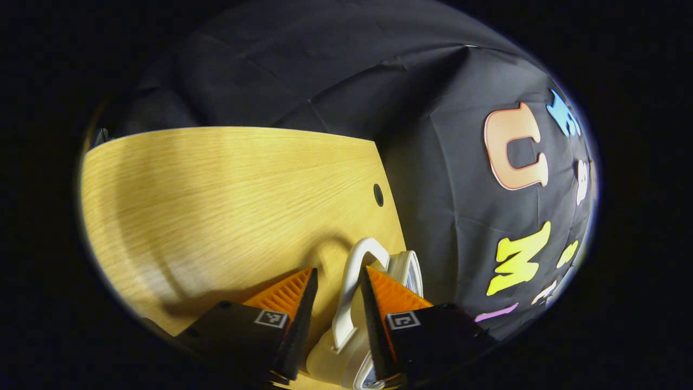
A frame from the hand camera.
Q1. I'm checking: the surface at column 371, row 175 further than 70 cm from the camera? Answer in JSON.
A1. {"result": false}

Q2. What's the z-distance of the white handle seen at column 349, row 284 from the camera? I need it in cm. Answer in JSON.
A2. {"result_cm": 12.1}

Q3. What is the depth value of the surface at column 321, row 213? I need it in cm. Answer in JSON.
A3. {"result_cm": 17.8}

Q4. How far does the white handle seen at column 349, row 284 sit from the surface at column 319, row 252? I need it in cm. Answer in JSON.
A4. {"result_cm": 5.1}

